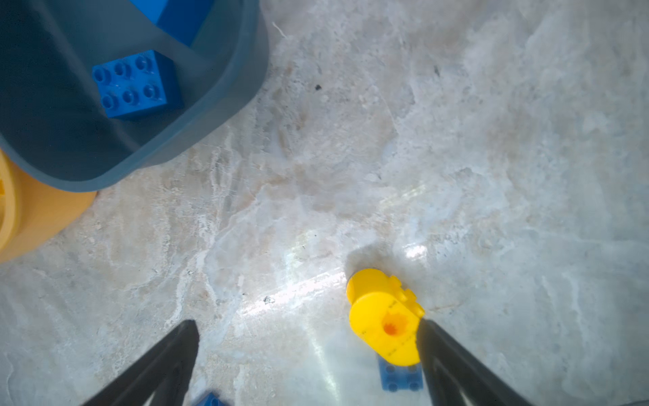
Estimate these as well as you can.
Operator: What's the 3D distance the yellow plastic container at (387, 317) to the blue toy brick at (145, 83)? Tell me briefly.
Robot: Approximately 22.1 cm.
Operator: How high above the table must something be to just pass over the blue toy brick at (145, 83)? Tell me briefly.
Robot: It reaches 2.6 cm.
